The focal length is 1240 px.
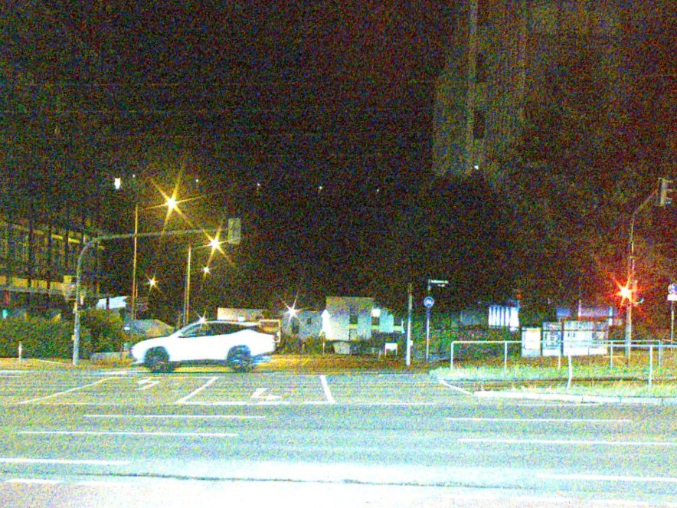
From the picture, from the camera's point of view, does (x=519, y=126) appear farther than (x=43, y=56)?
No

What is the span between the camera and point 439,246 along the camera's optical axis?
5790 centimetres

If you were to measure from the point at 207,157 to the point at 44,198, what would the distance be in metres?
38.7

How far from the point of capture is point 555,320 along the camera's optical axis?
6103 cm

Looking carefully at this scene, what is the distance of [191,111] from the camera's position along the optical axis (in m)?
31.5

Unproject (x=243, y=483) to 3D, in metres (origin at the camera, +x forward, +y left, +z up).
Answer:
(12.09, 0.93, -2.14)

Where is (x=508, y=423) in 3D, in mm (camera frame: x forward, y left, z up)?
(19195, -2664, -2522)

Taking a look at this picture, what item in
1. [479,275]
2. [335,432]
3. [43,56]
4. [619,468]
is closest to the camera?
[619,468]

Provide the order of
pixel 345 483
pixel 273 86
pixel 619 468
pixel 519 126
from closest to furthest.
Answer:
pixel 345 483 → pixel 619 468 → pixel 273 86 → pixel 519 126

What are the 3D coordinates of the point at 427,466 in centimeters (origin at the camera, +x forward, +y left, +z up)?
(1377, -100, -227)

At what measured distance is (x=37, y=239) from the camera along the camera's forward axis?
67.9m

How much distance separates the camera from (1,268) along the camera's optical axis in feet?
194

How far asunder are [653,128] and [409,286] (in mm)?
13432

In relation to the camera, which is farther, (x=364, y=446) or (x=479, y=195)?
(x=479, y=195)

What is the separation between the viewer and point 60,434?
1711cm

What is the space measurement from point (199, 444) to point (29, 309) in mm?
50202

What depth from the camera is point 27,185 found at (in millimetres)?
62622

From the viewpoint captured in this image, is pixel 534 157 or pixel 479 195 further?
pixel 479 195

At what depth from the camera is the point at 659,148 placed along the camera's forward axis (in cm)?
5507

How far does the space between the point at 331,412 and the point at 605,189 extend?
112 feet

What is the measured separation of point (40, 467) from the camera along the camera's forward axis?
13.1 m

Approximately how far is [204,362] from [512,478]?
27974 mm

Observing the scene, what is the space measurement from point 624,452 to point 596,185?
126 feet
